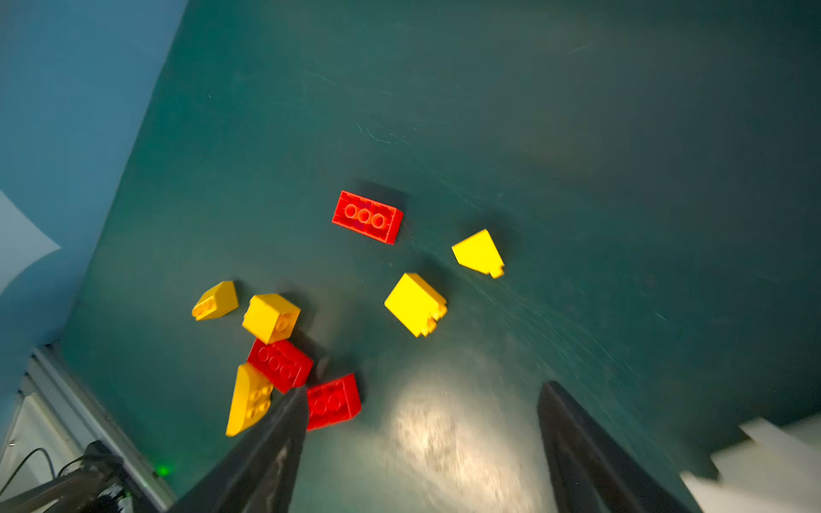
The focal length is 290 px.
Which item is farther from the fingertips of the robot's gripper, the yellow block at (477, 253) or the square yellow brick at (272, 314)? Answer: square yellow brick
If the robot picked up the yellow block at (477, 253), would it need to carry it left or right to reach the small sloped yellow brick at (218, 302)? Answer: left
